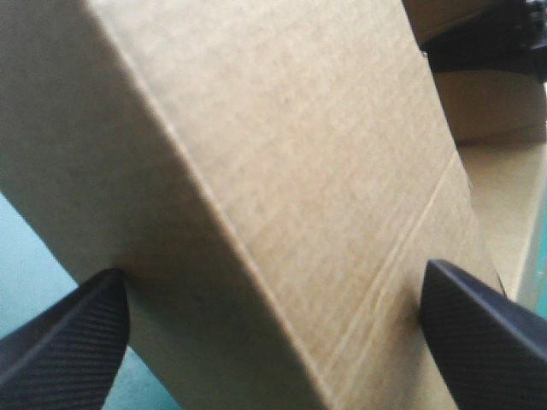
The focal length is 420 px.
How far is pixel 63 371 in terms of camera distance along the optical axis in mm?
87

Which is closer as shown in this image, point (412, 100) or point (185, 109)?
point (185, 109)

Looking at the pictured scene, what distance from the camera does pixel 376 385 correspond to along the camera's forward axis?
10.6 cm

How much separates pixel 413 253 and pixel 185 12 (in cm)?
9.7

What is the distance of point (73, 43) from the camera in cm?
7.9

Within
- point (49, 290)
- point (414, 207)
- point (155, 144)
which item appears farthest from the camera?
point (49, 290)

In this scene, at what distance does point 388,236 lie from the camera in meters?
0.125

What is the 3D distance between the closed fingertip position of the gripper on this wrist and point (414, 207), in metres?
0.057

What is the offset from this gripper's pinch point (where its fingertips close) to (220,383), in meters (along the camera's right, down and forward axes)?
(-0.016, 0.025, 0.001)

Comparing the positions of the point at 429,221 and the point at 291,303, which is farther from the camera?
the point at 429,221

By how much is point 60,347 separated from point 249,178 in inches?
1.99

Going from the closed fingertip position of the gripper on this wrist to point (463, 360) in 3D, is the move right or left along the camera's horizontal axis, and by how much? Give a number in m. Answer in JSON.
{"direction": "right", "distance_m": 0.043}

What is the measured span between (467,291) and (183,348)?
0.078 m

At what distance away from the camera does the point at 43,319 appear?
0.089 m

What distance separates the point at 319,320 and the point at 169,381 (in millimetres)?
78

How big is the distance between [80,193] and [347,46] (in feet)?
0.287

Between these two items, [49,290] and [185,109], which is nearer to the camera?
[185,109]

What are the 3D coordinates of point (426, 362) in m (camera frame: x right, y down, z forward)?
(0.046, 0.053, 0.127)

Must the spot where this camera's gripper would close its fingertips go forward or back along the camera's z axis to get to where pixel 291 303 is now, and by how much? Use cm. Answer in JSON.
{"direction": "back", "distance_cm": 3.0}

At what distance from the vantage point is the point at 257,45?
0.099 meters

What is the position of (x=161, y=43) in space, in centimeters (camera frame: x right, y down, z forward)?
(-2.0, -2.6, 8.0)

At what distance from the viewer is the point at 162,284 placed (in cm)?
10.9

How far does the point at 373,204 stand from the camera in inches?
4.83

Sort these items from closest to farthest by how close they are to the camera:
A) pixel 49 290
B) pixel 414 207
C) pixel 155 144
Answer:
1. pixel 155 144
2. pixel 414 207
3. pixel 49 290

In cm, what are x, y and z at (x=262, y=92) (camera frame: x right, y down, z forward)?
(-0.2, -2.1, 9.7)

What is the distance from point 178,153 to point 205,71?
0.019 metres

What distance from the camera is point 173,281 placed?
0.342 ft
